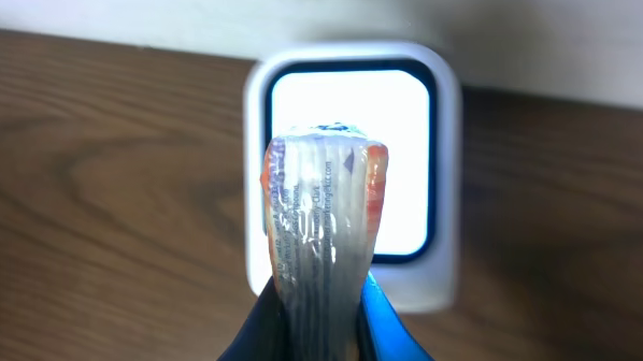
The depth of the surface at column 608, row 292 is 8 inches.
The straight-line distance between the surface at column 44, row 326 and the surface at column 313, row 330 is 9 inches.
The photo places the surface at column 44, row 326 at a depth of 9 inches.
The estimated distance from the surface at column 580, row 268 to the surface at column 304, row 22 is 8 inches.
